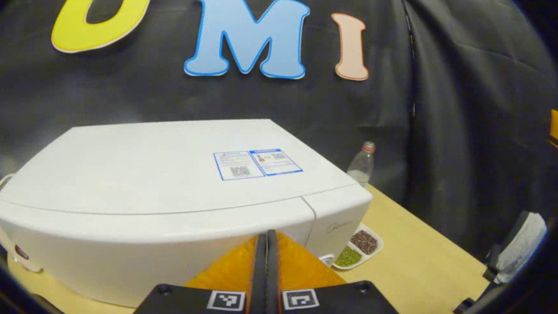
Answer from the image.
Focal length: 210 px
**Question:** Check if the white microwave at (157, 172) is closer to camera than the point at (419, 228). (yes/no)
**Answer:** Yes

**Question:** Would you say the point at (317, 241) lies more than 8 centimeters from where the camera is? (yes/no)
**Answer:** Yes

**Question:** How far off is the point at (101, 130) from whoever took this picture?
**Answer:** About 25.1 centimeters

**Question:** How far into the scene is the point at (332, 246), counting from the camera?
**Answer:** About 21.3 centimeters

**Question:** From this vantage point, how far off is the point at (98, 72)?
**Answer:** About 30.5 centimeters

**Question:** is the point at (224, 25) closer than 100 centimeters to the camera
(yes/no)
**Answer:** Yes

